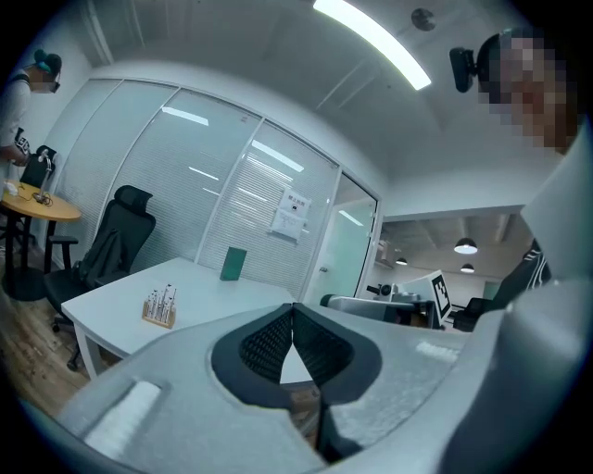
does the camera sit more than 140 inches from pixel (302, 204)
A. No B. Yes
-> A
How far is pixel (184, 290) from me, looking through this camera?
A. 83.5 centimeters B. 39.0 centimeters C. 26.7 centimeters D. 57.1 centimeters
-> D
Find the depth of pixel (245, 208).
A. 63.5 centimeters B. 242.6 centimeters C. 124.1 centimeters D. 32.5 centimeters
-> C
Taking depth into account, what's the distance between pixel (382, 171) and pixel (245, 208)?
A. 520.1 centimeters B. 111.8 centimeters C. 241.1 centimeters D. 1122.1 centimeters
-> C
